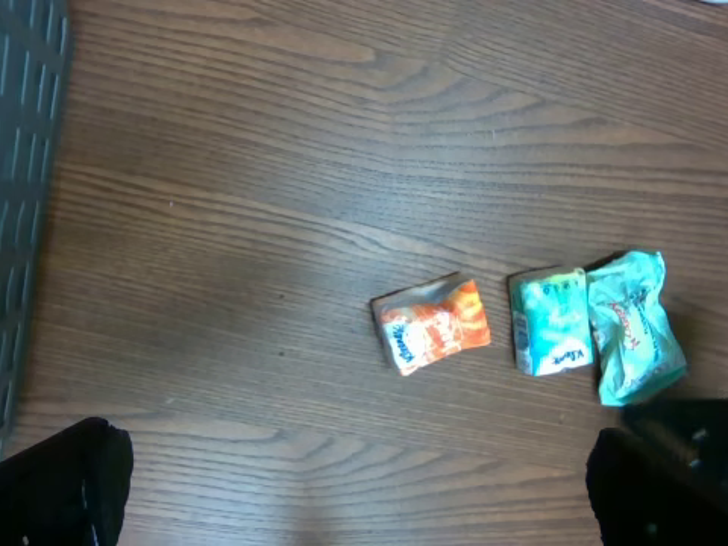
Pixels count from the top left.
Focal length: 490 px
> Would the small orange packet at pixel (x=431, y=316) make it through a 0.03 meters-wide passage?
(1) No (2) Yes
1
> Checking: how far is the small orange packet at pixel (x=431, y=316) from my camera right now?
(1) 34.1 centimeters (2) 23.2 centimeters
1
